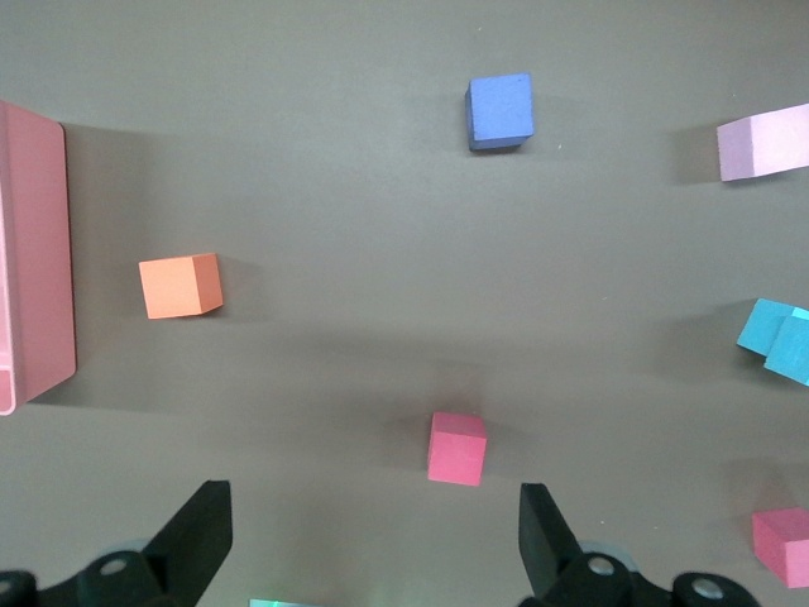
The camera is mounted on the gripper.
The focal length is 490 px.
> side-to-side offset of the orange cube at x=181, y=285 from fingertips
23.2 centimeters to the left.
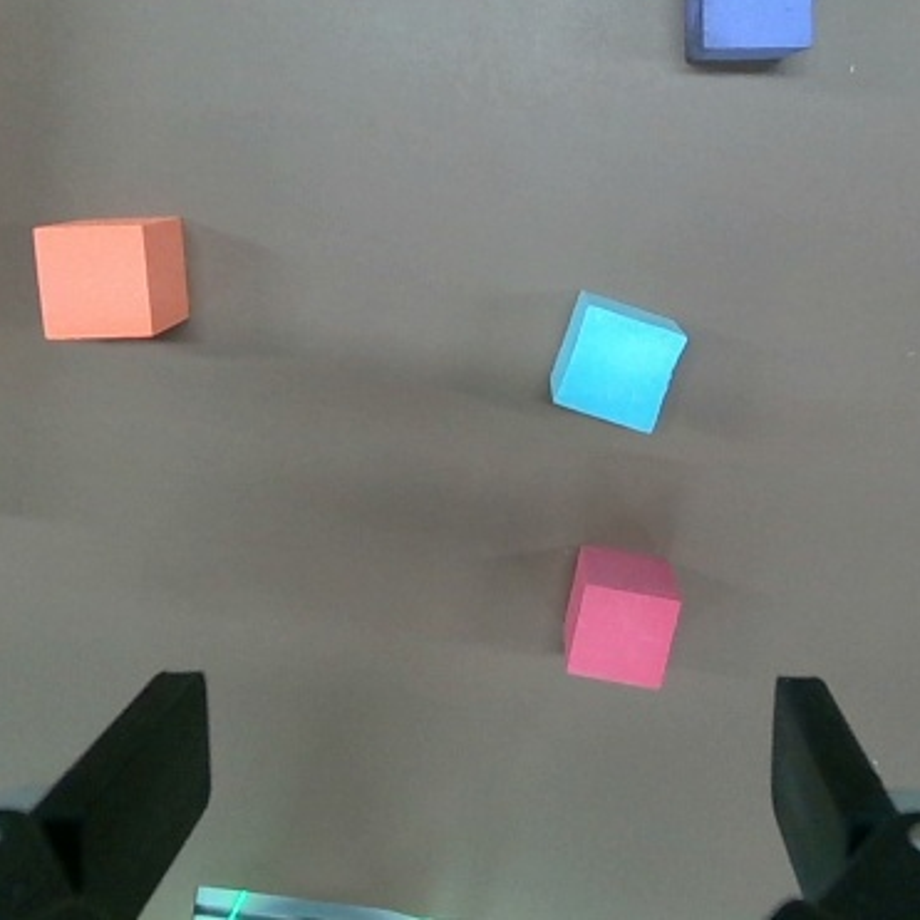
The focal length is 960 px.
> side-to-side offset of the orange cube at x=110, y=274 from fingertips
23.4 centimeters to the left.
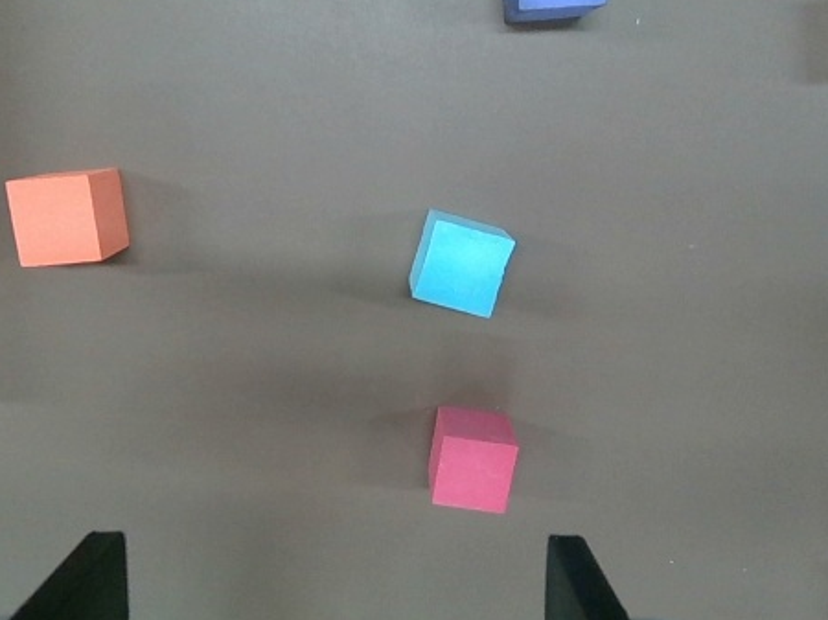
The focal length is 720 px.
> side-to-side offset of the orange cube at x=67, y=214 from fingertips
21.6 centimeters to the left.
